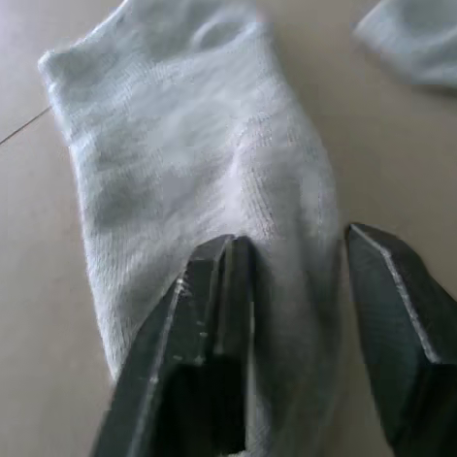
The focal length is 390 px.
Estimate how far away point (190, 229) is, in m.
0.112
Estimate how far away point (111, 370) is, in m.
0.103
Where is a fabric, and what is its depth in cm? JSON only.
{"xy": [194, 146], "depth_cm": 13.3}
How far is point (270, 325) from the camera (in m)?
0.085
